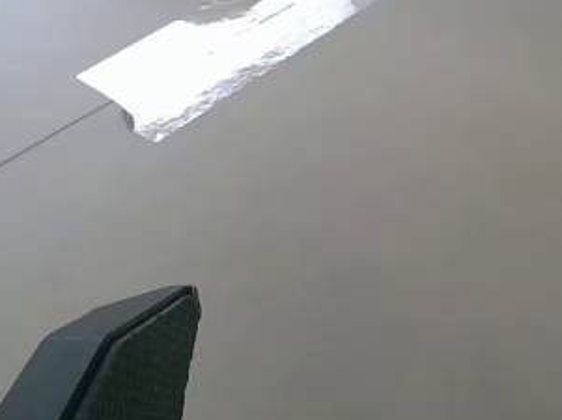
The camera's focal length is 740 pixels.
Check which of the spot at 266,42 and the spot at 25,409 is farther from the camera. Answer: The spot at 266,42 is deeper.
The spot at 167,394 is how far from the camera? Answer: About 8.9 cm from the camera.
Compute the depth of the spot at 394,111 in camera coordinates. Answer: Looks like 23.9 cm.
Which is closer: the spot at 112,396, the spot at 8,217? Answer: The spot at 112,396, it seems.
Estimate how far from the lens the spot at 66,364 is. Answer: The depth is 7.4 cm.
